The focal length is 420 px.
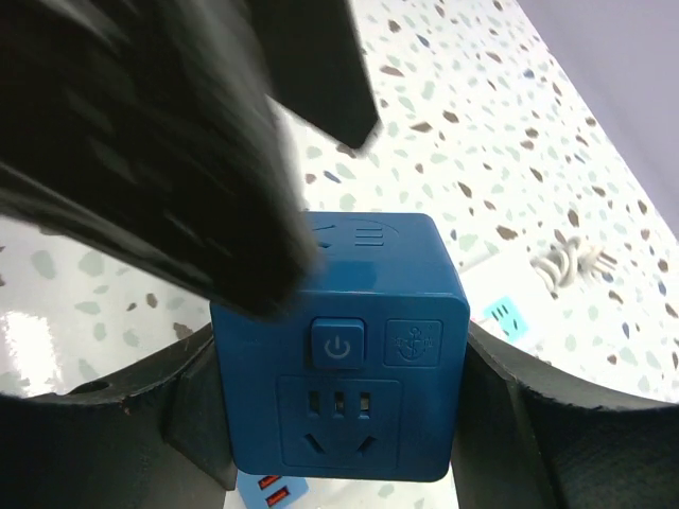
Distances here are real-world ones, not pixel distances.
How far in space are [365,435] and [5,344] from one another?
24.1 centimetres

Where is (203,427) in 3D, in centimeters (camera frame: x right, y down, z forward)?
(-3.3, 3.8, 9.5)

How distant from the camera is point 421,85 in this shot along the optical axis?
451 millimetres

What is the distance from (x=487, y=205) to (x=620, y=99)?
302 millimetres

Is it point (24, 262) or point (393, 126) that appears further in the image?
point (393, 126)

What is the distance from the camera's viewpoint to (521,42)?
0.556m

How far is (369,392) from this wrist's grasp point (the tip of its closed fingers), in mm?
52

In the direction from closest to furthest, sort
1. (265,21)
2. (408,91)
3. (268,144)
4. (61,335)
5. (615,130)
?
(268,144)
(265,21)
(61,335)
(408,91)
(615,130)

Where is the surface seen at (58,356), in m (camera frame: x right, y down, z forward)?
(-0.171, 0.057, 0.244)

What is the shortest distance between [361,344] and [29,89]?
72mm

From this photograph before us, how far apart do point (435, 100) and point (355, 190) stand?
165 millimetres

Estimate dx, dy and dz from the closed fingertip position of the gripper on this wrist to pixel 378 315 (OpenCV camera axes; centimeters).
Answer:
(0.8, -0.6, -5.7)

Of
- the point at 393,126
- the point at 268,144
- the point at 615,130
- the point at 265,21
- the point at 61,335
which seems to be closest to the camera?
the point at 268,144

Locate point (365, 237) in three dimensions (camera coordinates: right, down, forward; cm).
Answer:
(0.5, -0.7, 12.2)

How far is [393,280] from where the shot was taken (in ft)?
0.317

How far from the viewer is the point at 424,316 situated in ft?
0.303

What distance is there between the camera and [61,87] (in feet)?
0.138

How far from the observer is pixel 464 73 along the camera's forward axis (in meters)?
0.485

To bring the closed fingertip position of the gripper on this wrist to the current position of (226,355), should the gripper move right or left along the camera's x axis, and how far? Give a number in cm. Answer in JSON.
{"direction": "left", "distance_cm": 2.7}

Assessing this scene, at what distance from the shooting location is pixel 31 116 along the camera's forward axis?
4.4cm

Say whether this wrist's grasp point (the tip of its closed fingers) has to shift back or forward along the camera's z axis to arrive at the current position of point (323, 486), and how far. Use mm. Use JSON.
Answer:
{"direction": "forward", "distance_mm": 89}

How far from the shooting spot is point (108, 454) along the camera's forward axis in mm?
59

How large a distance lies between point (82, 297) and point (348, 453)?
0.228 m

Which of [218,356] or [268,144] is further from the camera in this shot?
[218,356]

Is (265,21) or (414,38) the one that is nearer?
(265,21)

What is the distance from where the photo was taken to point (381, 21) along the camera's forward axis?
0.469 meters

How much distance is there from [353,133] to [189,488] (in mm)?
105
